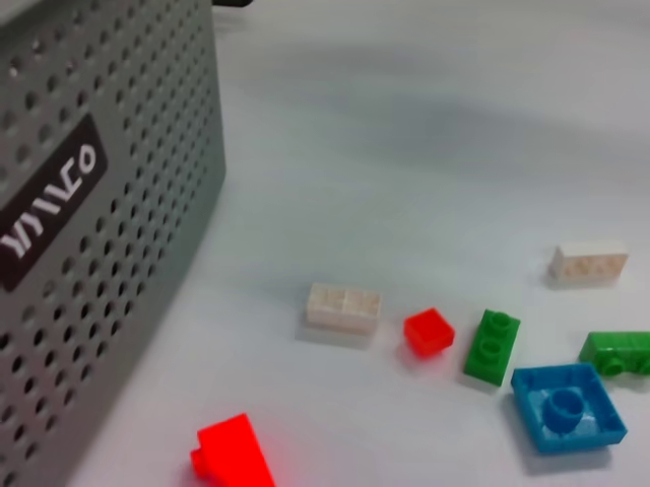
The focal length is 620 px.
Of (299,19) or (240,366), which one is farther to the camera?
(299,19)

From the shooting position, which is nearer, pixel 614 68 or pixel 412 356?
pixel 412 356

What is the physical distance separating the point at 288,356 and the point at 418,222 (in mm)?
110

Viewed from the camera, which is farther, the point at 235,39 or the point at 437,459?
the point at 235,39

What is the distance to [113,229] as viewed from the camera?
0.211 m

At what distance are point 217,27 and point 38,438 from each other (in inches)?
15.70

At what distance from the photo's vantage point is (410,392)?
25.0cm

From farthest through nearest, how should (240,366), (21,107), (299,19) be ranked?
(299,19) → (240,366) → (21,107)

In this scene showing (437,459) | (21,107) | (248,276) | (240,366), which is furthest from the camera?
(248,276)

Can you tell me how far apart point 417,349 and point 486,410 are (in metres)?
0.036

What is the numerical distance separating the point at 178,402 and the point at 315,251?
0.338 feet

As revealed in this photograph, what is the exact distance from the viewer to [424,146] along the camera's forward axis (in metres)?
0.380

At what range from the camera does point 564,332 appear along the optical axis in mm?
273

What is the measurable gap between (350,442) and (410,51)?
337 mm

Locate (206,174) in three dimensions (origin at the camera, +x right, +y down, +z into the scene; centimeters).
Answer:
(-5.4, -3.6, 30.2)

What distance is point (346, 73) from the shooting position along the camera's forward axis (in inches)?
17.71

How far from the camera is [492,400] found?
24.7 cm

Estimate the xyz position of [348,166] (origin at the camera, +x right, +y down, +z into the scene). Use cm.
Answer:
(1.8, -4.8, 36.5)

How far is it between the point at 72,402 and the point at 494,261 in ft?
0.658

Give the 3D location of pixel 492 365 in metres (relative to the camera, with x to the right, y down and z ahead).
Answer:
(0.070, 0.048, 0.250)

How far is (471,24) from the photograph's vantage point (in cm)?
51.3

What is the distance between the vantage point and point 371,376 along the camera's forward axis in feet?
0.838

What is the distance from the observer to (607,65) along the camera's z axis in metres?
0.459
